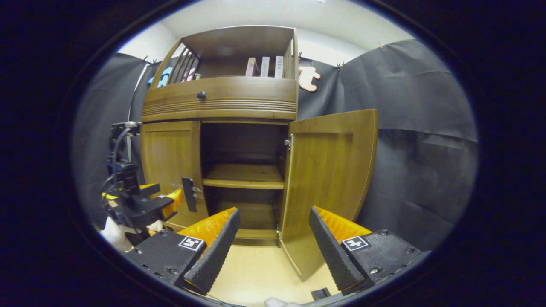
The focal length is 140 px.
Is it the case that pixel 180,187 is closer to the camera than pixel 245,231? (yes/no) yes
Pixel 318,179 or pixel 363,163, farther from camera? pixel 318,179
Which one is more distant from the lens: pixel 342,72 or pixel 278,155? pixel 342,72
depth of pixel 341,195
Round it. 7 inches
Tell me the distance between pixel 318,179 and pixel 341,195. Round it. 3 inches
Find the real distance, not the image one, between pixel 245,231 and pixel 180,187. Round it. 14 inches
